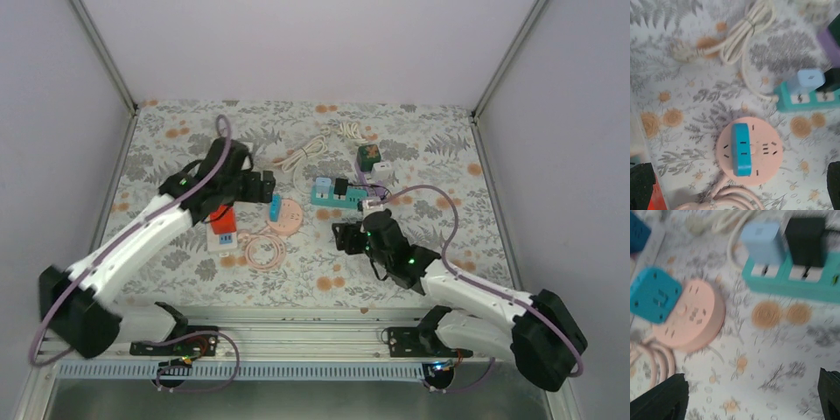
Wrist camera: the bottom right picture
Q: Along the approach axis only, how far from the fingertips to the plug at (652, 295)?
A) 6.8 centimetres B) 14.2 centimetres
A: B
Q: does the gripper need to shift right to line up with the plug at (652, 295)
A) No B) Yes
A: A
